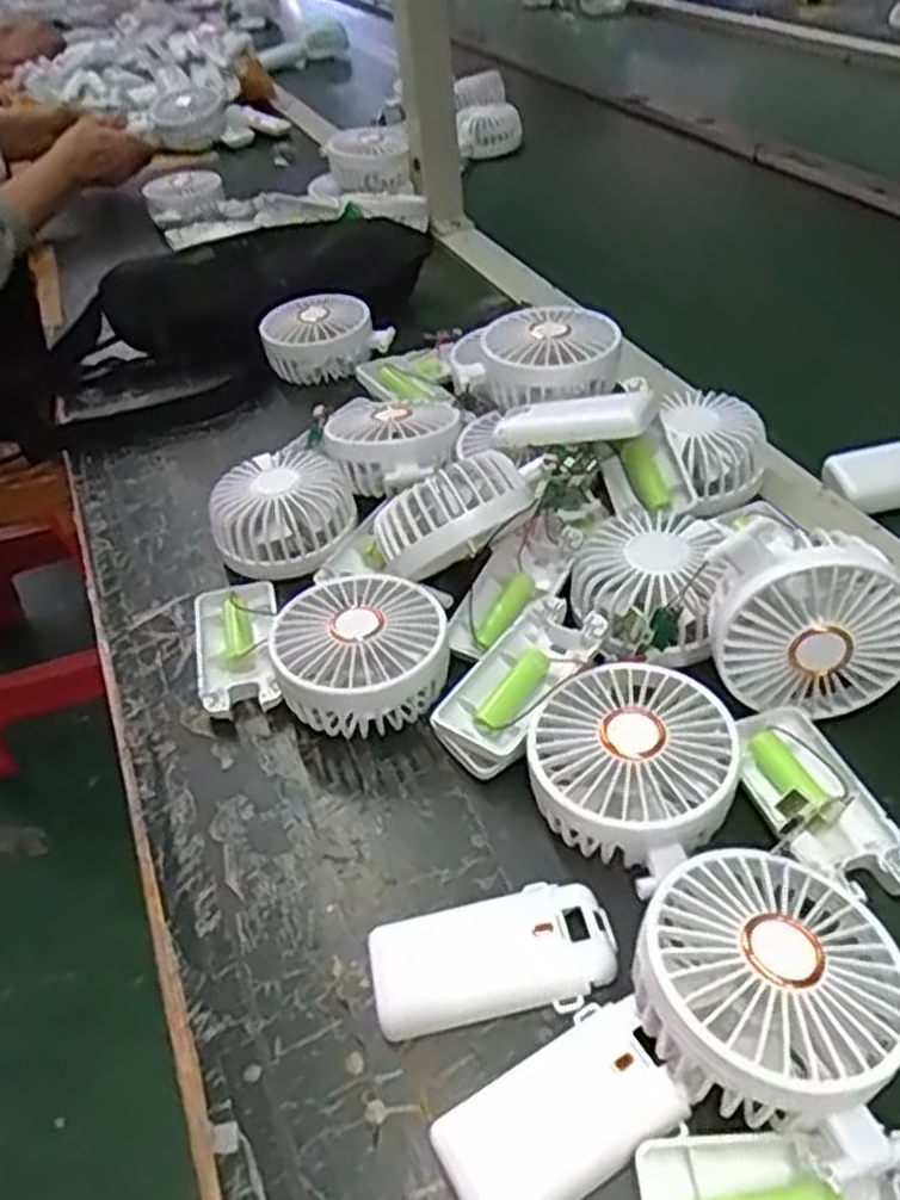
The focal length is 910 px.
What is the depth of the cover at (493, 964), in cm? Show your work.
Edge pixels: (372, 988), (612, 929)
Physical size ≈ 9.7 cm
Size in pixels = √((612 - 372)² + (988 - 929)²) = 247 px
Depth = focal length · physical size / size in pixels = 910 · 9.7 / 247 = 35.7 cm
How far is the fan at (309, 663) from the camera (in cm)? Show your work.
Edge pixels: (196, 655), (449, 655)
Physical size ≈ 12.9 cm
Size in pixels = 449 - 196 = 253 px
Depth = focal length · physical size / size in pixels = 910 · 12.9 / 253 = 46.4 cm
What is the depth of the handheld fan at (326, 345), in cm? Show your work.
Edge pixels: (259, 334), (394, 334)
Physical size ≈ 10.9 cm
Size in pixels = 394 - 259 = 135 px
Depth = focal length · physical size / size in pixels = 910 · 10.9 / 135 = 73.5 cm
